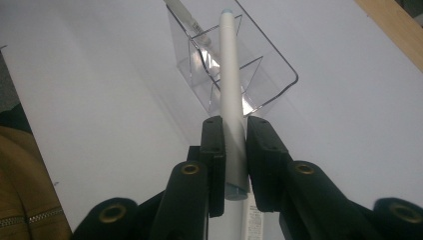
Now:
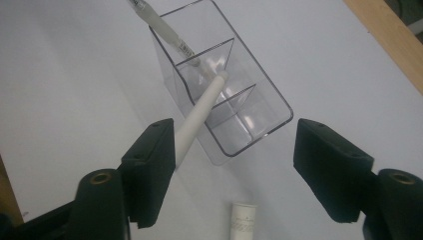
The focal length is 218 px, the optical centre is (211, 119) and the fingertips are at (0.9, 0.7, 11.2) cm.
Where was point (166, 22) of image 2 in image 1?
[180, 1]
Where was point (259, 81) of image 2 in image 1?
[267, 53]
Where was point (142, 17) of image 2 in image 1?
out of view
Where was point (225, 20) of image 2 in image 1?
[235, 0]
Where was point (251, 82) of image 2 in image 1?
[259, 55]
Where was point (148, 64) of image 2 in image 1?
[161, 51]
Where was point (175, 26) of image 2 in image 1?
[188, 6]
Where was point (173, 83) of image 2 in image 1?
[187, 64]
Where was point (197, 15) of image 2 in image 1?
out of view
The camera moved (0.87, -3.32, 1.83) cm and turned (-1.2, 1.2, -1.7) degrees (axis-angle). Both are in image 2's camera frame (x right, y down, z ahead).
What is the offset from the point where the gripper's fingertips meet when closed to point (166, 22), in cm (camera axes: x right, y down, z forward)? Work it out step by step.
In image 1: (180, 1)
Lens distortion: small
With the camera's turn undone = (180, 1) rotated by (1.2, -1.2, 1.7) degrees = (179, -6)
Shift in y = -6 - 22 = -28 px
Pixels from centre = -6 - 119 = -125 px
Depth = (focal length · move down - pixels from centre · move ahead) / shift = (218 · (-3.32) - (-125) · 1.83) / (-28) = (-723.76 - (-228.75)) / (-28) = -495.01 / (-28) = 17.7 cm
Right of the camera = (x - centre x) · depth / focal length = (166 - 211) · 17.7 / 218 = -3.7 cm
Down from the camera = (y - centre y) · depth / focal length = (22 - 119) · 17.7 / 218 = -7.9 cm
From the fingertips = (right, down, depth) - fingertips = (-3.7, -7.9, 17.7) - (0.9, 0.7, 11.2) = (-4.6, -8.6, 6.5) cm
Is that point where the fingertips would close? no
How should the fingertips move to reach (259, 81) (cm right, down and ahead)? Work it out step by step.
In image 1: (267, 53)
Lens distortion: small
With the camera's turn undone = (267, 53) rotated by (1.2, -1.2, 1.7) degrees = (265, 50)
Shift in y = 50 - 81 = -31 px
Pixels from centre = 50 - 119 = -69 px
Depth = (focal length · move down - pixels from centre · move ahead) / shift = (218 · (-3.32) - (-69) · 1.83) / (-31) = (-723.76 - (-126.27)) / (-31) = -597.49 / (-31) = 19.3 cm
Right of the camera = (x - centre x) · depth / focal length = (259 - 211) · 19.3 / 218 = 4.2 cm
Down from the camera = (y - centre y) · depth / focal length = (81 - 119) · 19.3 / 218 = -3.4 cm
From the fingertips = (right, down, depth) - fingertips = (4.2, -3.4, 19.3) - (0.9, 0.7, 11.2) = (3.3, -4.1, 8.1) cm
Is that point where the fingertips would close? no
